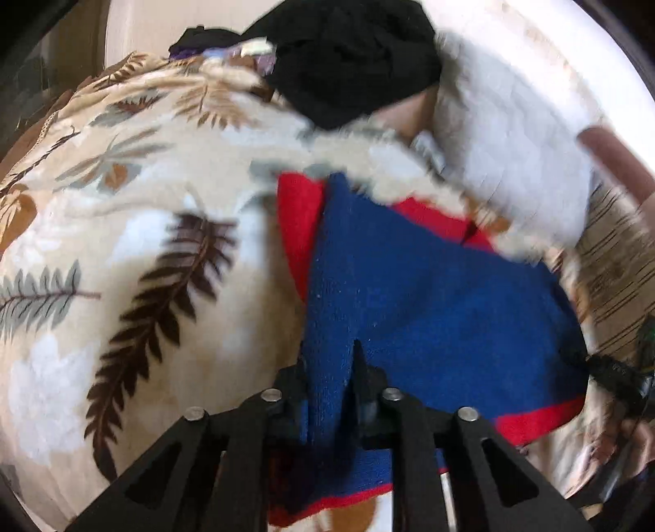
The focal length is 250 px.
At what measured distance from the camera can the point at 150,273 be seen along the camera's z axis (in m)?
0.15

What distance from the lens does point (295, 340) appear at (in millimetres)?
171

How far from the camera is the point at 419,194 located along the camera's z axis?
0.34 metres

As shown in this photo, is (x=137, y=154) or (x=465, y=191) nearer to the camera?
(x=137, y=154)

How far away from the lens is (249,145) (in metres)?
0.26

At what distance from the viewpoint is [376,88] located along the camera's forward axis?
356 millimetres

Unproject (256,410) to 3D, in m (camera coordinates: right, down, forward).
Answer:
(-0.022, 0.041, 0.070)

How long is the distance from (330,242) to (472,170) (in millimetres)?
343

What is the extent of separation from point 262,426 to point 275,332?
0.11m

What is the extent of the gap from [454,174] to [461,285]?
0.25m

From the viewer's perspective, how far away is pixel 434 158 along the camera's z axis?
14.28 inches

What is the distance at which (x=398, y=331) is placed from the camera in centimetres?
16.9

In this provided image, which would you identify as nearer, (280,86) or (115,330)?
(115,330)

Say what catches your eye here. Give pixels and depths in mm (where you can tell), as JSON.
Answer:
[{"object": "black crumpled cloth", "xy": [352, 61]}, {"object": "cream plush blanket", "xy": [135, 229], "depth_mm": 150}, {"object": "blue-and-red knitted garment", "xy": [430, 295], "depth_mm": 193}]

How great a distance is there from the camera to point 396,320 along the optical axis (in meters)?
0.17

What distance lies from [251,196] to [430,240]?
181 millimetres

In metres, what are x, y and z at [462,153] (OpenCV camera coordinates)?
(0.221, -0.211, 0.330)

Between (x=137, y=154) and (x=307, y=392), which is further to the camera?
(x=137, y=154)
